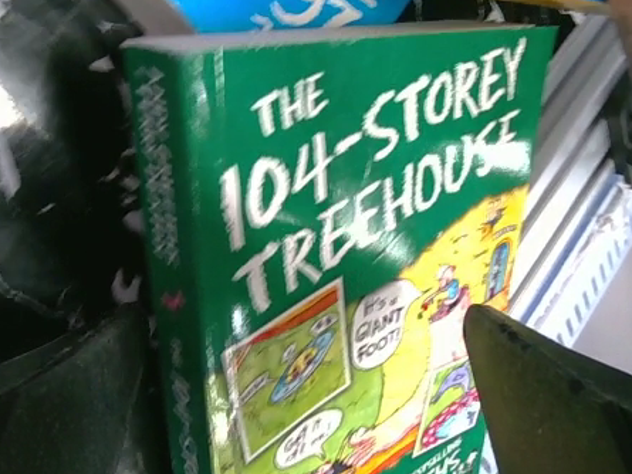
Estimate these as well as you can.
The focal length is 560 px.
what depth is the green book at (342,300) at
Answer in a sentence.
In camera coordinates, the green book at (342,300) has a depth of 14.7 centimeters.

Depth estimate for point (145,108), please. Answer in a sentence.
Measured from the camera, point (145,108) is 10.7 centimeters away.

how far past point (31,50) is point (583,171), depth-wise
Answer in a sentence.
Relative to point (31,50), point (583,171) is further back by 18.4 centimeters.

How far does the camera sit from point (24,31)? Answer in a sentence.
Point (24,31) has a depth from the camera of 12.2 centimeters.

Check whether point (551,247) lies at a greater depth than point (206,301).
yes

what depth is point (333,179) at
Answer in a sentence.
In this image, the depth of point (333,179) is roughly 12.9 centimeters.

